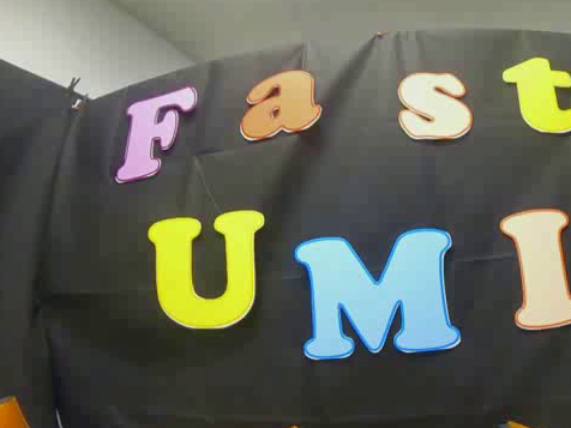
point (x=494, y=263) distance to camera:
74.5 centimetres.
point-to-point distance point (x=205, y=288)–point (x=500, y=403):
75.4 centimetres.
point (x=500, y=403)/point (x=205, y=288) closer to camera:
Point (x=500, y=403).
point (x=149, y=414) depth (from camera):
88.0 centimetres.
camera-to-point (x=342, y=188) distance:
91.8 centimetres.
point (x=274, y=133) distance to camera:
101.9 centimetres.
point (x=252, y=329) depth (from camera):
87.5 centimetres.
